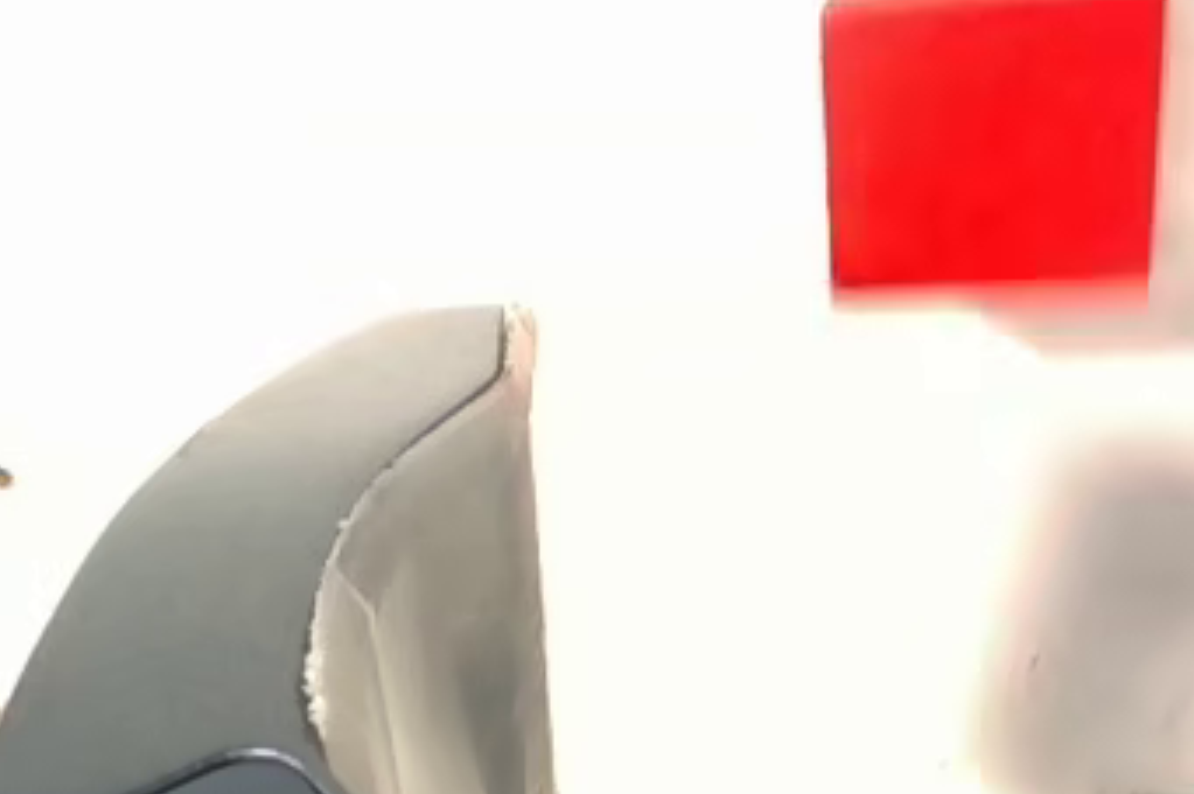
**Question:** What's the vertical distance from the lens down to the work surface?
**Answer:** ~223 millimeters

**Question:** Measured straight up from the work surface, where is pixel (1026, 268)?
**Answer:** ~36 millimeters

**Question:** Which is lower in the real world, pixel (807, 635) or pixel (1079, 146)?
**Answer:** Pixel (807, 635)

